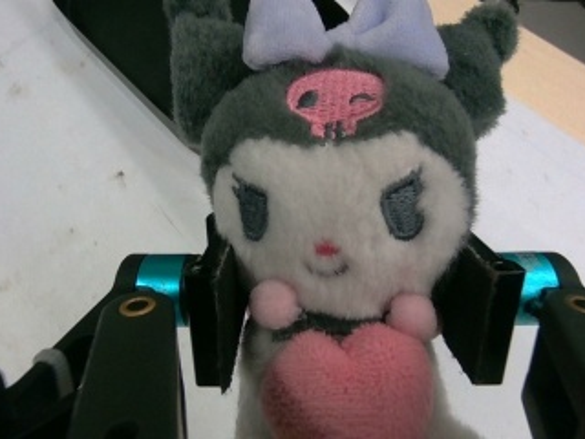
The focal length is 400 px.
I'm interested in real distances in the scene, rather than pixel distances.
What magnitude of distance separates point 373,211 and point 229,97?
38mm

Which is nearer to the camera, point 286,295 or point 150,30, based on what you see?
point 286,295

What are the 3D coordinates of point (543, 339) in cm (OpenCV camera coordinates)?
(4.4, 2.1, 6.9)

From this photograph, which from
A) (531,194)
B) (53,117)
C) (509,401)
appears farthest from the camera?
(53,117)

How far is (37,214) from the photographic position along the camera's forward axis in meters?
0.274

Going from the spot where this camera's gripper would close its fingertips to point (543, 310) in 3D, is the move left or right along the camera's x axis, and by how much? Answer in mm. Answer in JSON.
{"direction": "right", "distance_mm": 35}

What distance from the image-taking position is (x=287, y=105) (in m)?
0.078

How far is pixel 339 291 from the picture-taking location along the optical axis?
0.259 feet

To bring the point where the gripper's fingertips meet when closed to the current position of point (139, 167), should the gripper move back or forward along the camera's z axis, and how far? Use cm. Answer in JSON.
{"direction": "forward", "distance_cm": 17.2}

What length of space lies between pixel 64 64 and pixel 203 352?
33.6cm

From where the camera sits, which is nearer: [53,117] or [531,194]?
[531,194]

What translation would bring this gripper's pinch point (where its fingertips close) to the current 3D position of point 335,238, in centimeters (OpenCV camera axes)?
(-0.1, -0.3, -3.6)

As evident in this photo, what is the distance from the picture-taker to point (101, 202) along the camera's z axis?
275 mm

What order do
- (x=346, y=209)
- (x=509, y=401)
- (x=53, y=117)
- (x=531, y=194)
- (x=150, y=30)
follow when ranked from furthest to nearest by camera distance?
(x=150, y=30), (x=53, y=117), (x=531, y=194), (x=509, y=401), (x=346, y=209)

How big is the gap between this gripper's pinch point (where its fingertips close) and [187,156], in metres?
0.199

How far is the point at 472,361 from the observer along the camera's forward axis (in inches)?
3.11

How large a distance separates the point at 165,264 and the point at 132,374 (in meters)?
0.032

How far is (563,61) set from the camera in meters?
0.328

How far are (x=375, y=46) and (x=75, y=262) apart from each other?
24.7 centimetres

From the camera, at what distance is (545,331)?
0.221 ft

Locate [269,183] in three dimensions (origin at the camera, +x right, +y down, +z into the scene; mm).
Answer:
(-4, -7, 76)

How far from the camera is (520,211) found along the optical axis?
0.847ft

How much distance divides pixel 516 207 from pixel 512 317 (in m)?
0.214

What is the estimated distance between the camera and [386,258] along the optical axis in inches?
3.03

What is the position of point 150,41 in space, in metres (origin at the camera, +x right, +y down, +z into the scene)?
(-0.117, -0.148, 0.327)

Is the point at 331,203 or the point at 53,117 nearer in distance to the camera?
the point at 331,203

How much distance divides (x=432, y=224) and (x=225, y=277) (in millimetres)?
42
